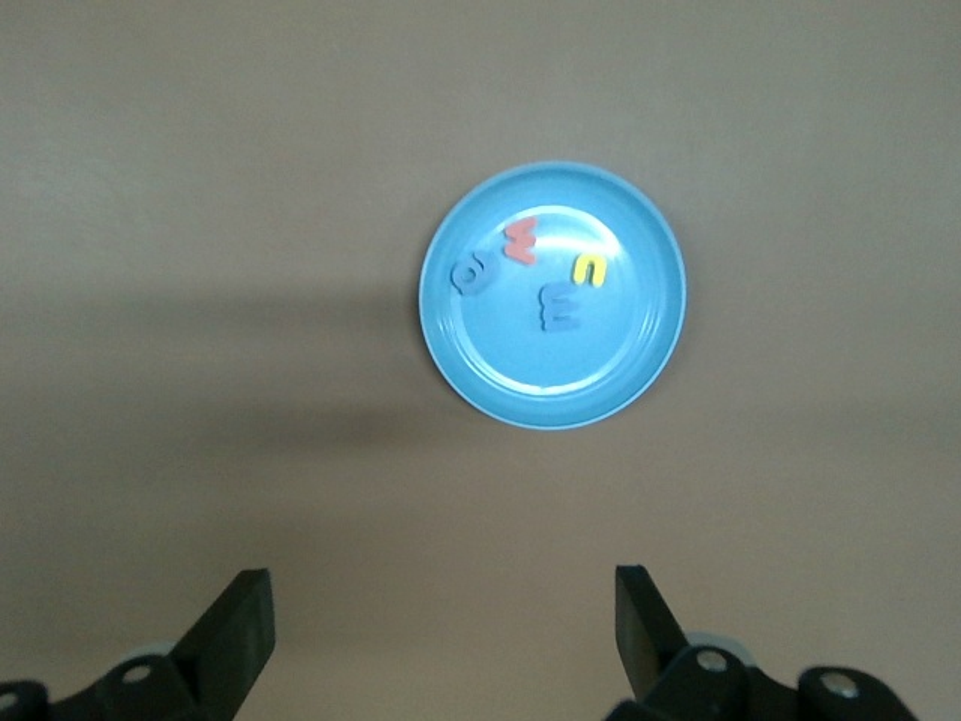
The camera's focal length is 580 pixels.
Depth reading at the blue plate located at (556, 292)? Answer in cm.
44.2 cm.
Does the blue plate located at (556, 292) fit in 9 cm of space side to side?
No.
